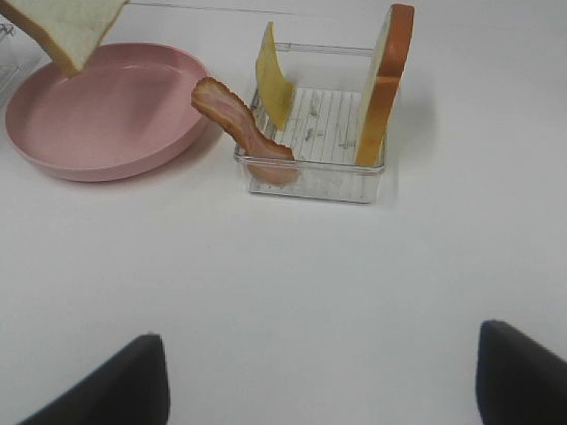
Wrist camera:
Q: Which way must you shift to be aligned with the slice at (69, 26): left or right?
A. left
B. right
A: A
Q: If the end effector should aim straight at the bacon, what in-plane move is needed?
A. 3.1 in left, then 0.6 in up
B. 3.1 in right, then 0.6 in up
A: A
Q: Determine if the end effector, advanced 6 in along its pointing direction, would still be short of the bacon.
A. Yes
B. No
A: A
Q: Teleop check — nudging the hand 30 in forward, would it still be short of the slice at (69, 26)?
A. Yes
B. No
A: B
